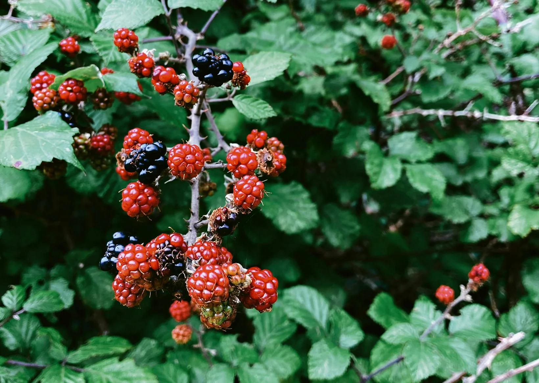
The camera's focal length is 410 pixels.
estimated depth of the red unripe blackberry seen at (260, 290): 15.5 cm
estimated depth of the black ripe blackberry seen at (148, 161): 16.6 cm
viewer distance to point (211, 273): 14.0 cm
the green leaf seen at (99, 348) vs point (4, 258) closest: The green leaf seen at (99, 348)
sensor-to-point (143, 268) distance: 14.8 cm
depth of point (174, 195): 27.1 cm
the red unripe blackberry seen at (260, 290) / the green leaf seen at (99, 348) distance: 12.7 cm
